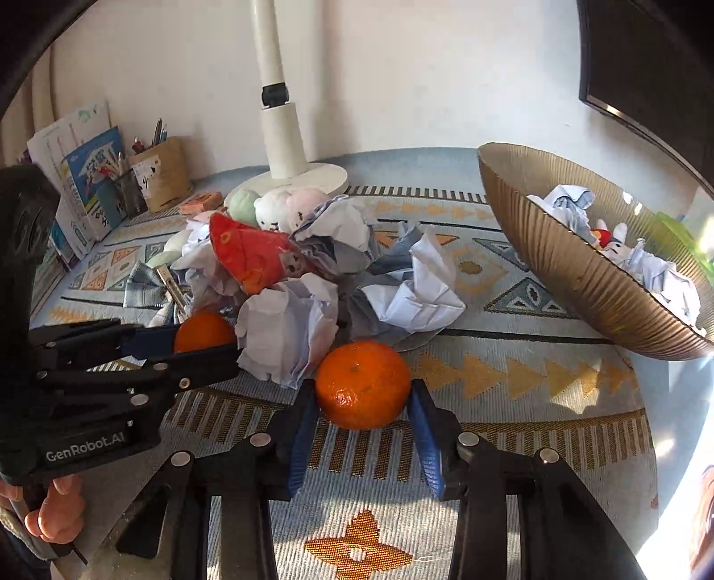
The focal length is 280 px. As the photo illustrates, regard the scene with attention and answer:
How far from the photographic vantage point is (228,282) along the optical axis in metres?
0.14

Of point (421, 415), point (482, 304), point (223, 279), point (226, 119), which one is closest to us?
point (421, 415)

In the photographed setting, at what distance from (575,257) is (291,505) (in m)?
0.17

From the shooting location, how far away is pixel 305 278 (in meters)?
0.12

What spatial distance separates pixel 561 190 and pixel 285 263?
23.0cm

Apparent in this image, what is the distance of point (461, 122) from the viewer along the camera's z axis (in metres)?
0.29

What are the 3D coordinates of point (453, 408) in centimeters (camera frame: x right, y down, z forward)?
(4.7, 4.7, 13.0)

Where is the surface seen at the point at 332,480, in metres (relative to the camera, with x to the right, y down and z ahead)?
(-0.013, 0.075, 0.110)

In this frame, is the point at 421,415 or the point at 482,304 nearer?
the point at 421,415

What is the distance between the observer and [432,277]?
12.0cm

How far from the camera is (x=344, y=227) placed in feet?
0.47

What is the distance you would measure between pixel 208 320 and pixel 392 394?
0.10m

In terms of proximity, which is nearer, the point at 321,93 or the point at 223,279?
the point at 223,279

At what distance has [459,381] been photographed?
13.9cm

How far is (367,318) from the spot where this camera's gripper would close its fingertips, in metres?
0.04

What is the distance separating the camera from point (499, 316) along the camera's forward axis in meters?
0.17

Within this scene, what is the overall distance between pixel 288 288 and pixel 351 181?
262 millimetres

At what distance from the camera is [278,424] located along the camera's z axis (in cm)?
8.6

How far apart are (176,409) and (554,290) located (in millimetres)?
240

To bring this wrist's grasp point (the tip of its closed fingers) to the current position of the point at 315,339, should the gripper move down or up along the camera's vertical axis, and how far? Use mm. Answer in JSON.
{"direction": "up", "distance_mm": 27}

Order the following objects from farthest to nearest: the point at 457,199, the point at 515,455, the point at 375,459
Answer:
the point at 457,199, the point at 375,459, the point at 515,455

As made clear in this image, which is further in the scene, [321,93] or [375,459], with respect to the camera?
[321,93]

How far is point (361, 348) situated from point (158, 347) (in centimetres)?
12.2

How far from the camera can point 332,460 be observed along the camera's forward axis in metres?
0.12

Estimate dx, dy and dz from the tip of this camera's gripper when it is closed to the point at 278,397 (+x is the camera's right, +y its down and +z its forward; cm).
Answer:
(-4.5, 0.7, 1.1)

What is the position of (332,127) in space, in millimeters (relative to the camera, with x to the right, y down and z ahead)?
(-40, -272, 327)

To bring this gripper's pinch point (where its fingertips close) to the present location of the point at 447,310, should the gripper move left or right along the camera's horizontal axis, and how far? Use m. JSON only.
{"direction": "right", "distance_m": 0.041}
